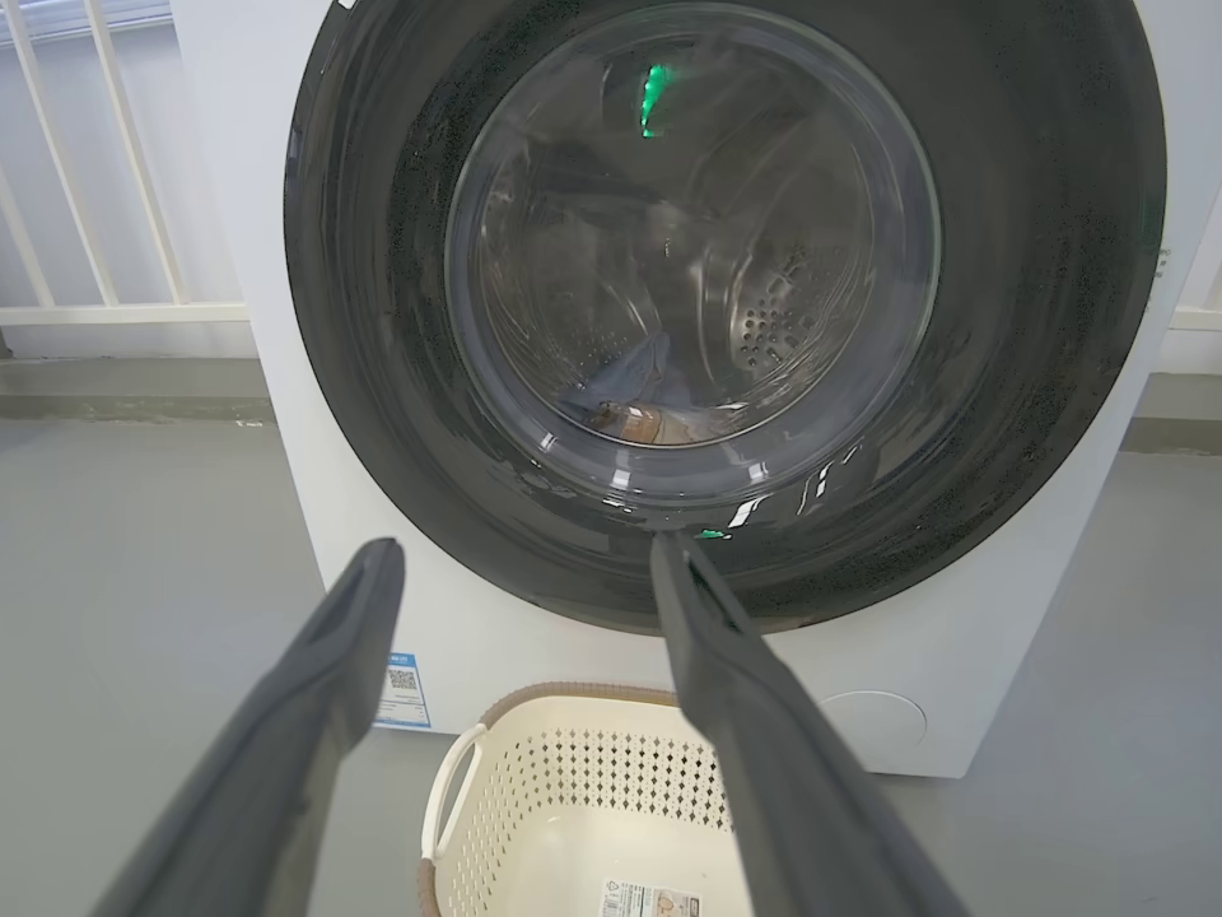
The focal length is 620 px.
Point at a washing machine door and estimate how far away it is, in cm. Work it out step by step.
Location: (1006, 317)
Opposite edges: (297, 317), (1141, 317)
Size in the image = 1141 - 297 = 844 px
Physical size ≈ 45.0 cm
Distance from the camera = focal length · physical size / size in the image = 620 · 45.0 / 844 = 33.1 cm
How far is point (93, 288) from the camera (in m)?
1.125
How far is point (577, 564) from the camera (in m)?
0.433
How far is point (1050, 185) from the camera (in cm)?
28.4
